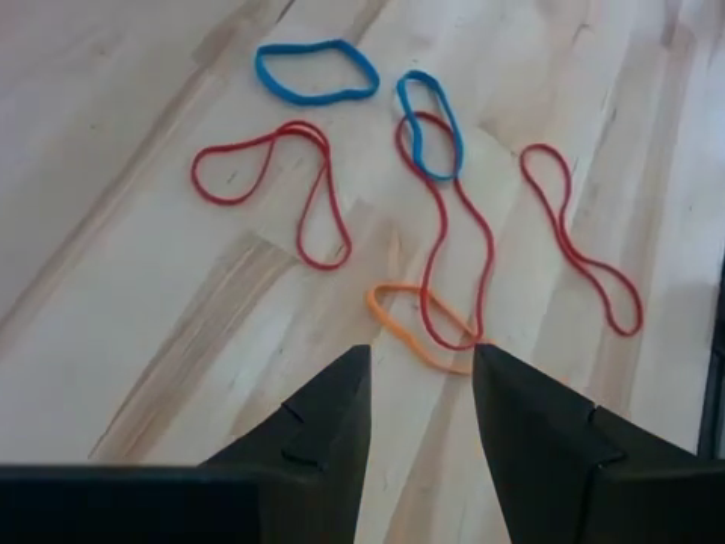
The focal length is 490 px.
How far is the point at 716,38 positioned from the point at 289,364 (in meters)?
0.508

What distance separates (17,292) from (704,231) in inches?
17.31

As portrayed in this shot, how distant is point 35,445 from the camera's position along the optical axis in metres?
0.190

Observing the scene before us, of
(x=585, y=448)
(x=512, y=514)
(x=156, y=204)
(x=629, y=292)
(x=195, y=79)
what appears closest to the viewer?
(x=585, y=448)

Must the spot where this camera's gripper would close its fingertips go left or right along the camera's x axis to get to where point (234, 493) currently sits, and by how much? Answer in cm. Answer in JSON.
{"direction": "left", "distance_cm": 2.4}

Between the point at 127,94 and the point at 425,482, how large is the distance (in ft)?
0.777

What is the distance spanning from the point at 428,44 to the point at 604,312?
20.7 centimetres

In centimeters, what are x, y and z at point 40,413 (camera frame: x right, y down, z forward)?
(-12.5, 5.5, 19.3)

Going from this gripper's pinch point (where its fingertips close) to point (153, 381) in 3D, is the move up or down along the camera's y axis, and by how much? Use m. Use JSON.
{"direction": "down", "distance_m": 0.026}

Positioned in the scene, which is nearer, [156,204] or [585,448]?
[585,448]

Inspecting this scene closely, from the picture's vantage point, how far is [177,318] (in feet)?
0.720

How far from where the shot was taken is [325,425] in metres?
0.068

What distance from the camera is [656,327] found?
1.058 feet

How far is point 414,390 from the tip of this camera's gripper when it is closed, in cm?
14.7

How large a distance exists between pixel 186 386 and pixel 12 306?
7.4cm

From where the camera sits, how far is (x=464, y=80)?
1.043 feet

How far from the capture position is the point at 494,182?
30.5cm

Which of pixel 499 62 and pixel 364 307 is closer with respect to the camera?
pixel 364 307

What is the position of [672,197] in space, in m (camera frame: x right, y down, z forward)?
(0.238, -0.057, 0.364)

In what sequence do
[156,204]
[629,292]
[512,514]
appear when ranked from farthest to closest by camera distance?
[629,292]
[156,204]
[512,514]

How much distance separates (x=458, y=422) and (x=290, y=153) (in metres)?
0.166

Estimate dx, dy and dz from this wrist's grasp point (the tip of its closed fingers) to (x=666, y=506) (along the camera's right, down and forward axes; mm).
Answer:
(15, 3, -63)

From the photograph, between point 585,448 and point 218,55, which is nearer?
point 585,448

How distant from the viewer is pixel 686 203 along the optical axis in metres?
0.369

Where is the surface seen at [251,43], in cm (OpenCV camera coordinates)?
(-6.0, -12.4, 26.9)

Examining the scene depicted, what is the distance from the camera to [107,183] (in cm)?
22.4

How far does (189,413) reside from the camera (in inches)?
8.32
